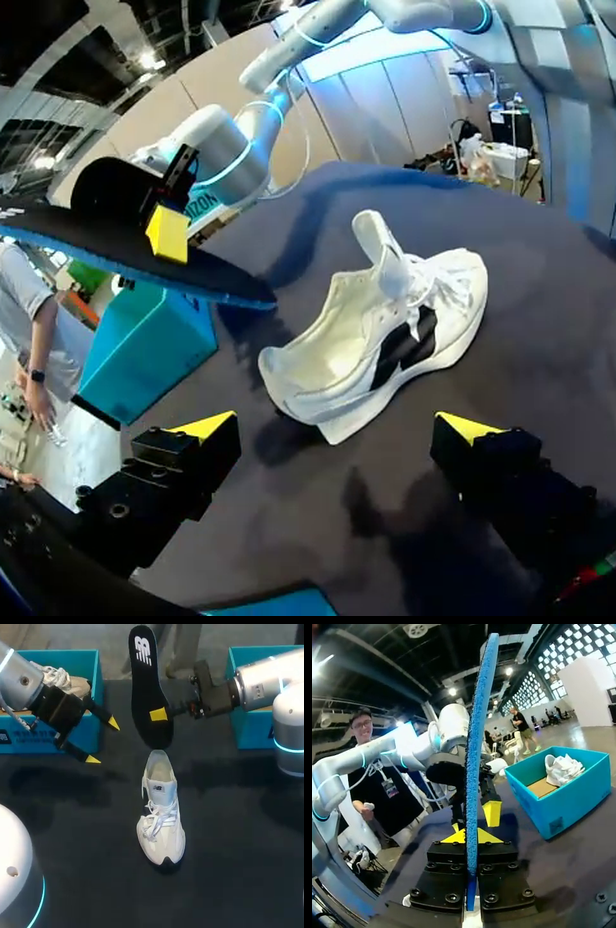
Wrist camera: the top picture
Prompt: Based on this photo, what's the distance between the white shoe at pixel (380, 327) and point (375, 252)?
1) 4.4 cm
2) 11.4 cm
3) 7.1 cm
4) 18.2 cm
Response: 3)

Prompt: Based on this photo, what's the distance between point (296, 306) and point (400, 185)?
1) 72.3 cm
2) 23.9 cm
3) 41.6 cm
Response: 3)

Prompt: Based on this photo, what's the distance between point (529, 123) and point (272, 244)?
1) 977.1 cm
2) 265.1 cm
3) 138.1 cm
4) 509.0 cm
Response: 2)

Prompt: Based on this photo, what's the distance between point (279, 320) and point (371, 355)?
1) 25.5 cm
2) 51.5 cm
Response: 1)

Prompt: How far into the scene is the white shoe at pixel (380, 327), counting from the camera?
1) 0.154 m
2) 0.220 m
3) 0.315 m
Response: 2)

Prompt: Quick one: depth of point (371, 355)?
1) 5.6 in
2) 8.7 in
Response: 2)

